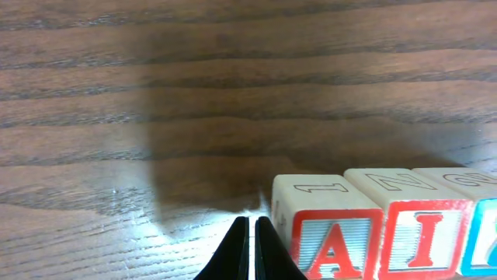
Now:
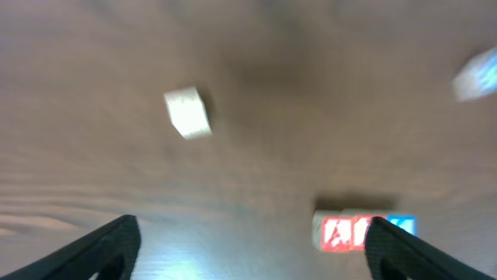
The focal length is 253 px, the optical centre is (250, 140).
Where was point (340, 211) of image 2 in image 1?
[383, 160]
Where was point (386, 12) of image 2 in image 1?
out of view
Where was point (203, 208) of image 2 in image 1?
[2, 203]
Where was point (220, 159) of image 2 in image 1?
[6, 50]
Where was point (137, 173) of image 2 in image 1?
out of view
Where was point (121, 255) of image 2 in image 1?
on the gripper
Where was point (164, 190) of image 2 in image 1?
out of view
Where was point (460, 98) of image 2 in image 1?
out of view
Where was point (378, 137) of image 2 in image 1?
out of view
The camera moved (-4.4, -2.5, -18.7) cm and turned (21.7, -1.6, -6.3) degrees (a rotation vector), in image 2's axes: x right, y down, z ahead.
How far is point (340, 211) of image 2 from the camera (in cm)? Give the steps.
In image 1: (383, 160)
Lens distortion: small
With the camera's turn undone = (383, 160) rotated by (-21.7, 1.6, 6.3) degrees = (400, 284)
Shift in y = 284 - 211 = 73 px
Pixels from centre = 284 - 140 = 144 px
Depth = (focal length * move down - pixels from centre * move ahead) / shift = (253 * (-2.5) - 144 * (-18.7)) / 73 = (-632.5 - (-2692.8)) / 73 = 2060.3 / 73 = 28.2 cm
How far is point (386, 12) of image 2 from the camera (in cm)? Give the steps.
In image 1: out of view, so can't triangulate
Estimated depth ~ 32.4 cm
